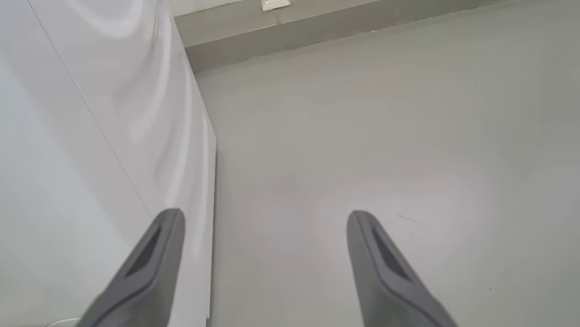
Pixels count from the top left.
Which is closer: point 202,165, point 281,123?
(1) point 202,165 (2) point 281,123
(1) point 202,165
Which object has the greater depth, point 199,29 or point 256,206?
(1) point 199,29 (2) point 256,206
(1) point 199,29
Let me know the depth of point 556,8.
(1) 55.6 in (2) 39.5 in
(2) 39.5 in
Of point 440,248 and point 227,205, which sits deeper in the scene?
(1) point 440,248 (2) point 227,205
(2) point 227,205
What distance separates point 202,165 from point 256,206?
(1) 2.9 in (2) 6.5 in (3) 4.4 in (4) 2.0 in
(3) 4.4 in
